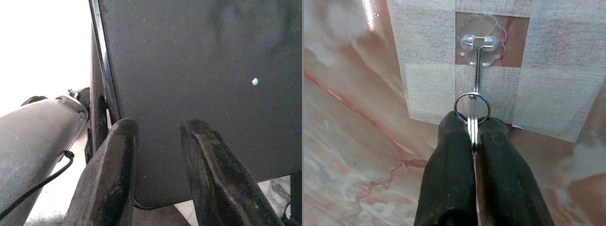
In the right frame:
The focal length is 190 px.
[request] Which object lies further away from the lens, the point at [594, 45] or the point at [307, 33]?
[reply] point at [307, 33]
[request] Find the depth of the metal hook at [476, 71]. (in metres) Digits only.
[reply] 0.10
[request] Find the real distance, not the image one, between the point at [594, 45] and the point at [307, 33]. (in metres) Digits only.
[reply] 0.15
[request] Now find how far the metal hook at [476, 71] is from the point at [368, 170]. (in metres) Digits only.
[reply] 0.18
[request] The point at [368, 170] vs the point at [499, 144]: how much deeper into the scene is the first, in metres? Digits only.
[reply] 0.13
[request] Using depth, how far is the point at [314, 61] from the point at [499, 144], in metres? Digits only.
[reply] 0.14
[request] Compute the depth difference, the point at [314, 61] minus the point at [449, 46]. (in metres) Digits only.
[reply] 0.03
